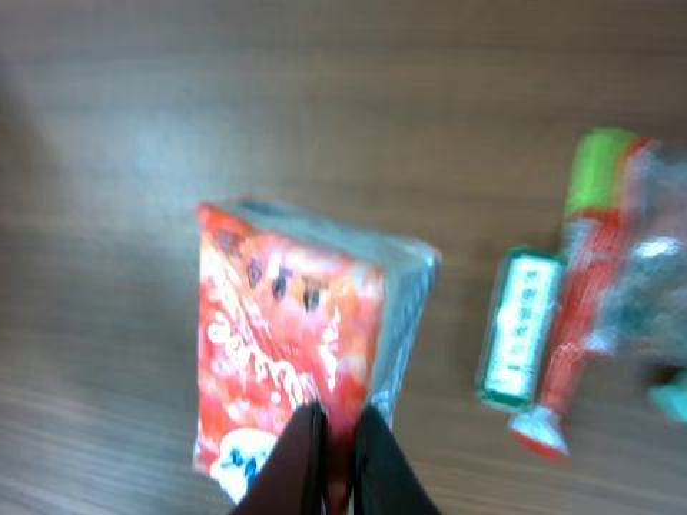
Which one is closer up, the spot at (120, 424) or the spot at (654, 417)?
spot at (654, 417)

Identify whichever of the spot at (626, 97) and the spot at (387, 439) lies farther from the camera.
spot at (626, 97)

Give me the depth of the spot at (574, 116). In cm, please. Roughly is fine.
32

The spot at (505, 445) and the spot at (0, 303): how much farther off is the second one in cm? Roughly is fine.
9

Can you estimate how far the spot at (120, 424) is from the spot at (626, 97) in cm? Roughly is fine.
45

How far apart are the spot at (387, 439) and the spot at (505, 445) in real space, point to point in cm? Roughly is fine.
28

